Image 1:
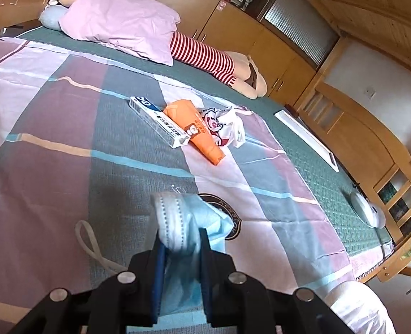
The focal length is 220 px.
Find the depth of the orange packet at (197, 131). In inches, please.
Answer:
About 15.7 inches.
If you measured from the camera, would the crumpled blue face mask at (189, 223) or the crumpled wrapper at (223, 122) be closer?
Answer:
The crumpled blue face mask.
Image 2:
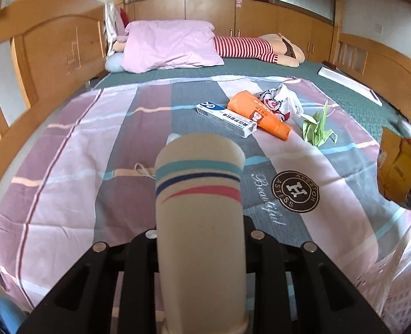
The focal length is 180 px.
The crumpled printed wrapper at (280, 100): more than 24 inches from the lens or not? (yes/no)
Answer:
No.
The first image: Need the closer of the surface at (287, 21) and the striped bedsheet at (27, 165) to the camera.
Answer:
The striped bedsheet at (27, 165).
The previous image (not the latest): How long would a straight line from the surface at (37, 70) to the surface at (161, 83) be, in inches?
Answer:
About 14.1 inches.
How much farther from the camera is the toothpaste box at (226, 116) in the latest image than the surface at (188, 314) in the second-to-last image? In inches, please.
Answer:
6.6 inches.
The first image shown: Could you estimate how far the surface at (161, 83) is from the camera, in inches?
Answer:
About 24.3 inches.
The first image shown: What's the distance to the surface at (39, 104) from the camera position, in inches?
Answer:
About 10.7 inches.
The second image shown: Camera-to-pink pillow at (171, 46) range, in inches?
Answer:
About 26.8 inches.
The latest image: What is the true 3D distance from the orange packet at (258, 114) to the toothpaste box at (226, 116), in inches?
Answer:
About 2.7 inches.
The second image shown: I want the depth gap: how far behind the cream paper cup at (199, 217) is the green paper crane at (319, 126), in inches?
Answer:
About 8.8 inches.
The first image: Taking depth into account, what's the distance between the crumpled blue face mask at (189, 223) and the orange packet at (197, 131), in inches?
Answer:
About 12.1 inches.
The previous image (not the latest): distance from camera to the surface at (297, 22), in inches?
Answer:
About 55.2 inches.
